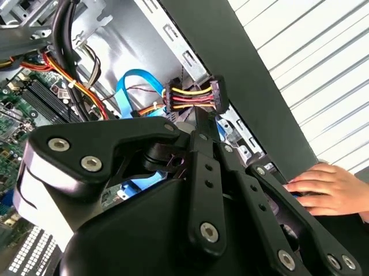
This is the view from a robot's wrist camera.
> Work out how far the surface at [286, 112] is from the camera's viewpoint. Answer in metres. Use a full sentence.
From where the picture was taken, the surface at [286, 112] is about 0.187 m away.
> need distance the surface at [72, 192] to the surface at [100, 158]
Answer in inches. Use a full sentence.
The distance of the surface at [72, 192] from the surface at [100, 158] is about 0.5 in.
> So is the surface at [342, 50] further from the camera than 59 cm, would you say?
no
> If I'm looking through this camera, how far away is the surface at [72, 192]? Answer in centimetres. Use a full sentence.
The camera sees the surface at [72, 192] at a depth of 6.8 cm.
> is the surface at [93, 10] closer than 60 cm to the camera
yes
